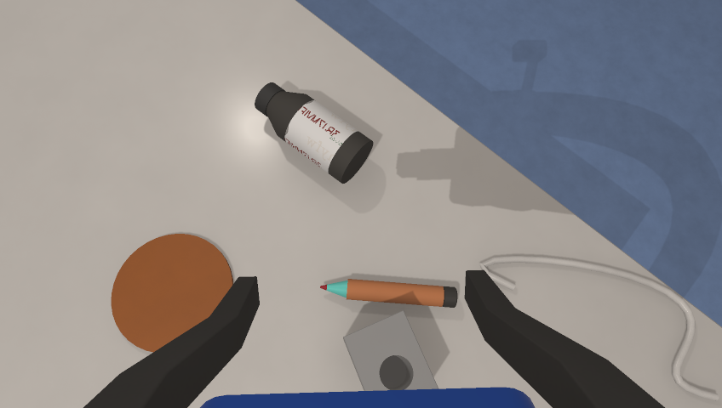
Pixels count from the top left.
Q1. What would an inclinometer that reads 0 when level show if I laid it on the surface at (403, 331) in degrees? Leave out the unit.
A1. 0

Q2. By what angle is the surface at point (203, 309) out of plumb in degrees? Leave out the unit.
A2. 90

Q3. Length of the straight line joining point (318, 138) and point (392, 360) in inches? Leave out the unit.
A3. 7.7

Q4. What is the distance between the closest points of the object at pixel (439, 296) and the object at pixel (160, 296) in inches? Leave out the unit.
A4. 3.0

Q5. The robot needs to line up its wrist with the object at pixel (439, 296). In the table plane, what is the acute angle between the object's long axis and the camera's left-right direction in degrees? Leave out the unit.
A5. 4

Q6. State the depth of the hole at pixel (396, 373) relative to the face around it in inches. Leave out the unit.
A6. 1.5

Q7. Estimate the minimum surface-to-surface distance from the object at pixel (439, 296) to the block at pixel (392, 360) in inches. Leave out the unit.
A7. 0.4

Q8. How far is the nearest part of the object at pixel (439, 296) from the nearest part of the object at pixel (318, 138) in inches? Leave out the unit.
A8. 3.4

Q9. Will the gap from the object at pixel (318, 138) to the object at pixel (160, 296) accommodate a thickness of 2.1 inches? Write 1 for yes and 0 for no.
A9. 1

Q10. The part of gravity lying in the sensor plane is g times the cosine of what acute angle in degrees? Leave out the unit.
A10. 71

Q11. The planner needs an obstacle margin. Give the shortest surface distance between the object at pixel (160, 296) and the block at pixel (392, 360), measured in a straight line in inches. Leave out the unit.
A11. 4.0

